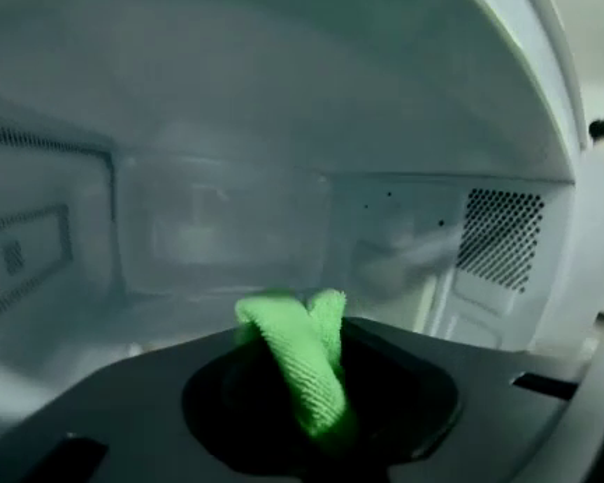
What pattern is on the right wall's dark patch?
It is a grid of small dark perforated holes.

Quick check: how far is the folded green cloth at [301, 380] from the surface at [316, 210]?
roughly 239 mm

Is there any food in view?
No, there is no food in view.

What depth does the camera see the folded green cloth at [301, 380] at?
roughly 84 mm

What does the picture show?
A dark gripper holds a bright green cloth inside a pale, box-like cavity that looks like the inside of a microwave.

